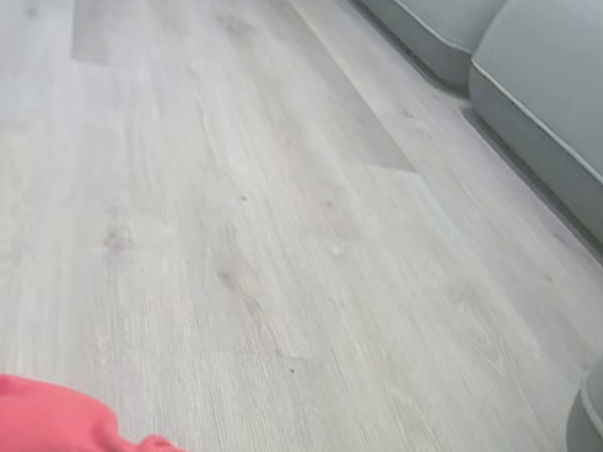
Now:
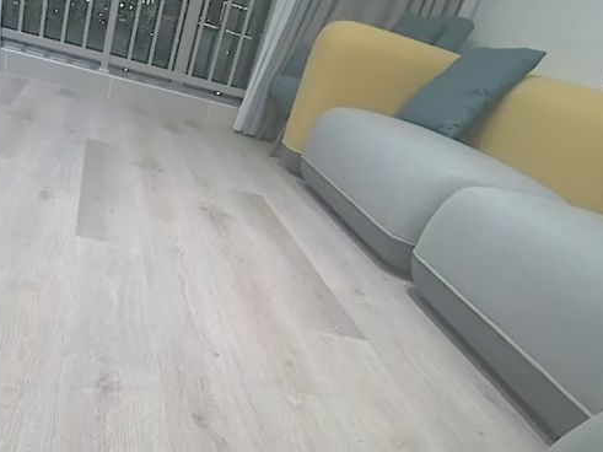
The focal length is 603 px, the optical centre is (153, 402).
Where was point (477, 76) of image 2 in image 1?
out of view
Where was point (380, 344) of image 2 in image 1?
[431, 177]
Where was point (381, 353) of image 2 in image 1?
[432, 187]
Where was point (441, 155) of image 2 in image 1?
out of view
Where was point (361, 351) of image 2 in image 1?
[410, 186]
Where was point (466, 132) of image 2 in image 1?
out of view
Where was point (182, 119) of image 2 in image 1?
out of view
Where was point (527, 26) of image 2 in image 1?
out of view
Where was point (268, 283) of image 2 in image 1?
[299, 108]
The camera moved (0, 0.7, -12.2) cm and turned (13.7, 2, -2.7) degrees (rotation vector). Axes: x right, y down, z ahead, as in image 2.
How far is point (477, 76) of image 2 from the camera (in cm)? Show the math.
Match in image 1: out of view, so can't triangulate
Depth ≈ 257.0 cm
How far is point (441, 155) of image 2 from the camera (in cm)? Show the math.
Match in image 1: out of view, so can't triangulate
Depth ≈ 198.3 cm
